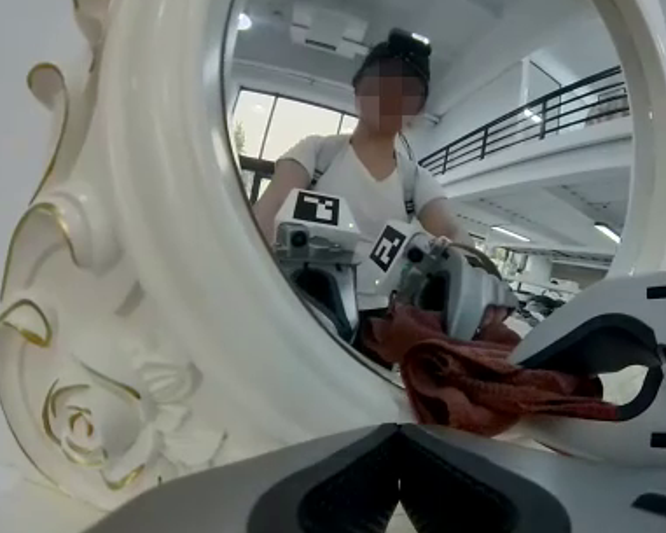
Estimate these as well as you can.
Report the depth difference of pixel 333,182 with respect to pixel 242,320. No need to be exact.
approximately 58 centimeters

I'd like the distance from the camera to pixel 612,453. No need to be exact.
approximately 5 centimeters

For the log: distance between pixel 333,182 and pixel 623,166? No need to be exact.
approximately 279 centimeters

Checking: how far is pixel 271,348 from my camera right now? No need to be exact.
approximately 11 centimeters

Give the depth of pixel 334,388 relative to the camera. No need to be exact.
approximately 12 centimeters

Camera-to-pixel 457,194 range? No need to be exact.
approximately 428 centimeters

